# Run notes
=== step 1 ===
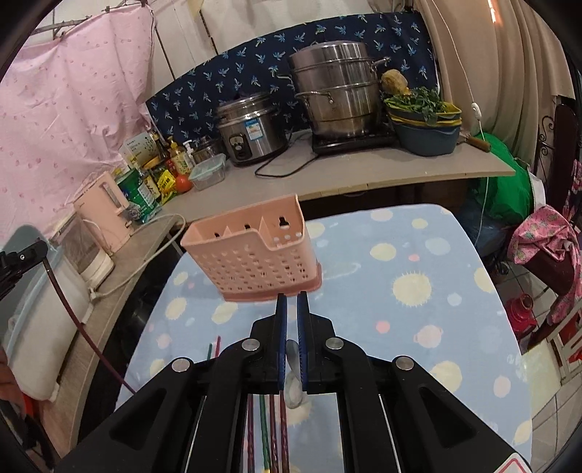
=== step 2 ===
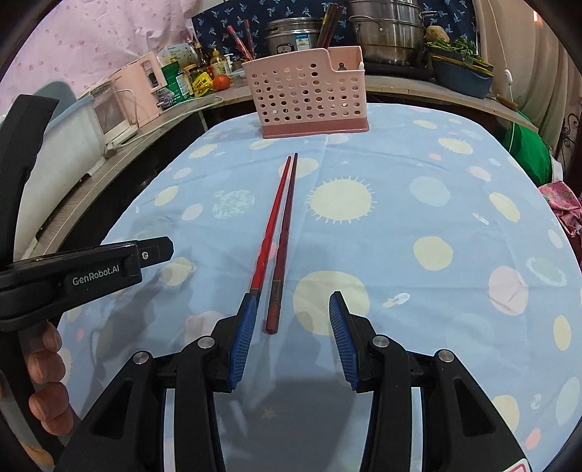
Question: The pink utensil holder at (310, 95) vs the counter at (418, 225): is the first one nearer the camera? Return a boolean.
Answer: False

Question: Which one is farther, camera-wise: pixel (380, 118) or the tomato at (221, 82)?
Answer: tomato at (221, 82)

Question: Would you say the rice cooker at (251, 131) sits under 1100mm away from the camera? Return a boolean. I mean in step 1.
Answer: True

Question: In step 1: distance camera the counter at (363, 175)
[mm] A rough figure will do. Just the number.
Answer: 535

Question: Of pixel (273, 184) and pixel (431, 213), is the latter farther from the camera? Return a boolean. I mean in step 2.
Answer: False

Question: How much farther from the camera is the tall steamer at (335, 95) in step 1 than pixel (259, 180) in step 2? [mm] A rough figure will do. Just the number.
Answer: 265

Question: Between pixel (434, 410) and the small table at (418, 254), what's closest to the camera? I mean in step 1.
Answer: pixel (434, 410)

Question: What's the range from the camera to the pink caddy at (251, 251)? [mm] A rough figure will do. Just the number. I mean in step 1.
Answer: 303

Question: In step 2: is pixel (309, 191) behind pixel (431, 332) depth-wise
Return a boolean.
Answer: True

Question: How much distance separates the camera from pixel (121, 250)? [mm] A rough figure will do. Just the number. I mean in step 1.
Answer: 589

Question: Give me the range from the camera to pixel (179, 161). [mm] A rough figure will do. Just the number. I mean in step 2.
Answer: 387

